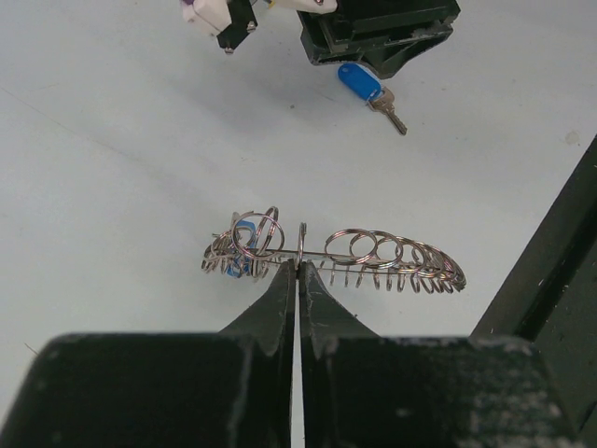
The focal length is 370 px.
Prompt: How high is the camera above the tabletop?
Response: The camera is at 32.5 centimetres.

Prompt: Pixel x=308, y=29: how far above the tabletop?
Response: Its height is 14.1 centimetres.

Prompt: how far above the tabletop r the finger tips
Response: The tips are 17.6 centimetres up.

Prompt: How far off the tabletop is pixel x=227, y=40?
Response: It's 15.1 centimetres up.

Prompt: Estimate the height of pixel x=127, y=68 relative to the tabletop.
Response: It's 0.0 centimetres up.

